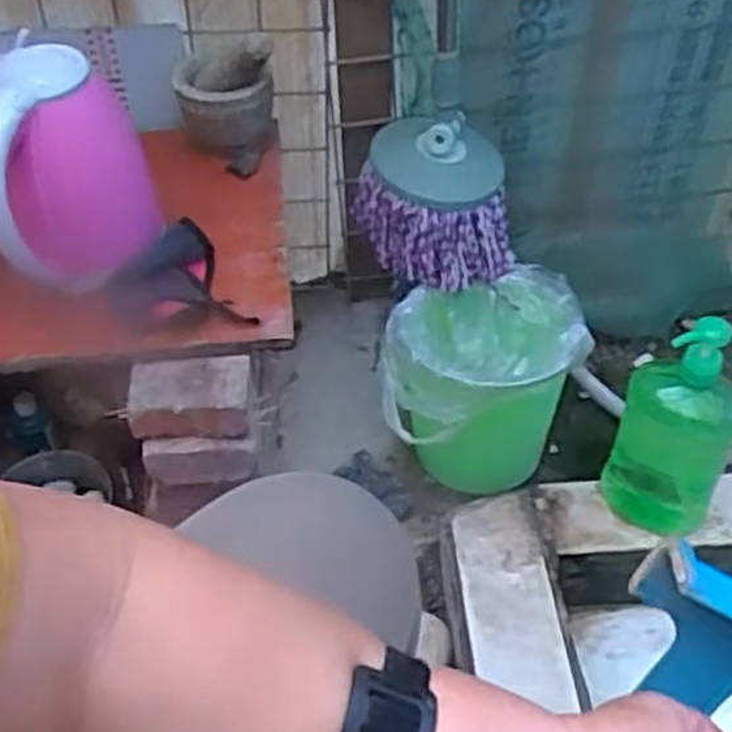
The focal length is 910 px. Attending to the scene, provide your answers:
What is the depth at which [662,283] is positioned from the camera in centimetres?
140.3

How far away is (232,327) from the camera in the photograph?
888 millimetres

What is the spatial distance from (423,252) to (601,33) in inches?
13.81

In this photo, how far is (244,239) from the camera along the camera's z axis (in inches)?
38.37

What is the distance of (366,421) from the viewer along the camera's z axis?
125.7 cm

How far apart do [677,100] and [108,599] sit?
1.082 metres

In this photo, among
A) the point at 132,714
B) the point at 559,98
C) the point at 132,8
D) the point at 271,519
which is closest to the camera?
the point at 132,714

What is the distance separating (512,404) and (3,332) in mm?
532

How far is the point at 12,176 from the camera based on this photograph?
0.815m

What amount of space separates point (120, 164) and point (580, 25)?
0.586 meters

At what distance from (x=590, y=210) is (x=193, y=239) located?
2.092 feet

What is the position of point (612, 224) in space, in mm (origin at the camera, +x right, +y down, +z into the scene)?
(362, -208, 1338)

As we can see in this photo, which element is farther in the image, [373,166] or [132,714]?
[373,166]

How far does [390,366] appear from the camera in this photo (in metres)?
1.094

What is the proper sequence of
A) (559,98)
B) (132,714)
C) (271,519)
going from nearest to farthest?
(132,714) → (271,519) → (559,98)

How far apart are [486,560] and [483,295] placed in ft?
1.108

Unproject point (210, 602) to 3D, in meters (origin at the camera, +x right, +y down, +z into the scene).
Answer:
(-0.059, 0.089, 0.344)

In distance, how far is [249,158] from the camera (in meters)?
1.077

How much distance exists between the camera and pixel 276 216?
1007mm

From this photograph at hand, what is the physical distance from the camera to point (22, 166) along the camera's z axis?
2.648ft

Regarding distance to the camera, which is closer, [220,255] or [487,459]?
[220,255]

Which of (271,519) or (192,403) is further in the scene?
(192,403)

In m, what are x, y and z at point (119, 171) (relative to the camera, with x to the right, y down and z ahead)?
(-0.243, -0.192, 0.894)
